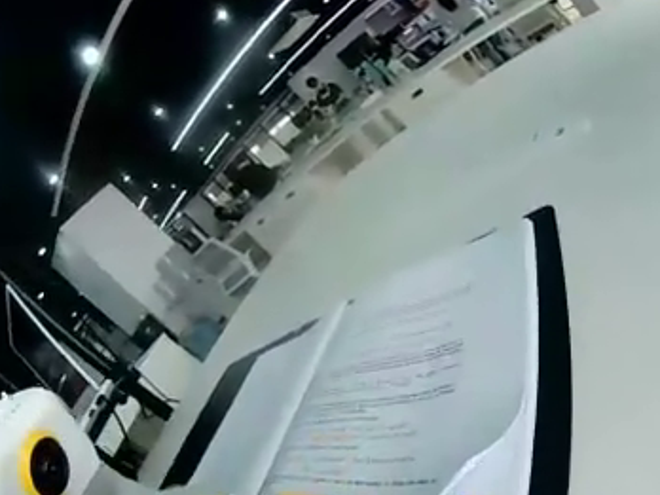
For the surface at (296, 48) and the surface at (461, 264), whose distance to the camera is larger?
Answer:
The surface at (296, 48).
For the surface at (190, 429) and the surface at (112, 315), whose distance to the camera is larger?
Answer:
The surface at (112, 315).
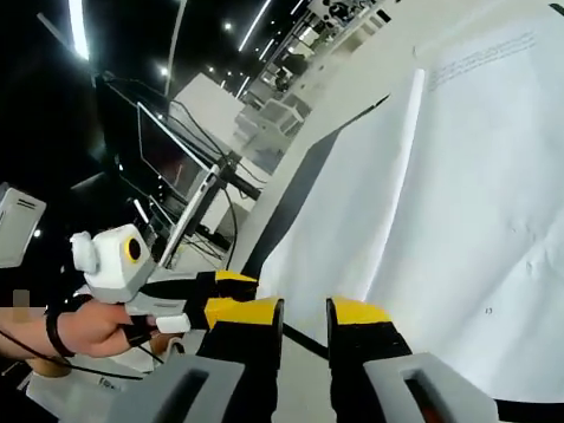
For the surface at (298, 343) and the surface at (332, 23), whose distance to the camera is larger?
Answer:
The surface at (332, 23).
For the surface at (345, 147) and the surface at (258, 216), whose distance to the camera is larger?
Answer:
The surface at (258, 216).
